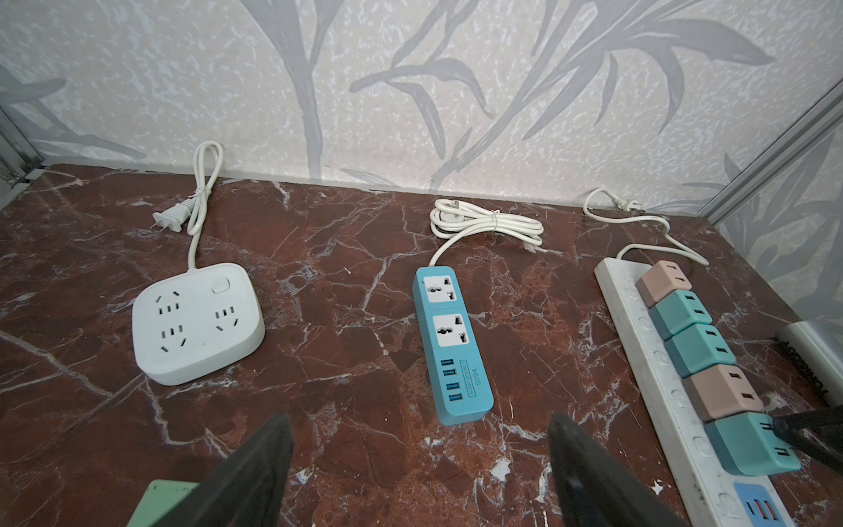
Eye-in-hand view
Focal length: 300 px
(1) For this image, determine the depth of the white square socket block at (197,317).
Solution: Roughly 27.8 cm from the viewpoint.
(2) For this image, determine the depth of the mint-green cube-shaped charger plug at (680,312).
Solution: Roughly 33.8 cm from the viewpoint.
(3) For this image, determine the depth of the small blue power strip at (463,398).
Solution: Roughly 27.6 cm from the viewpoint.
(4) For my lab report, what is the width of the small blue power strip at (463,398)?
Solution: I'd say 5.4 cm.
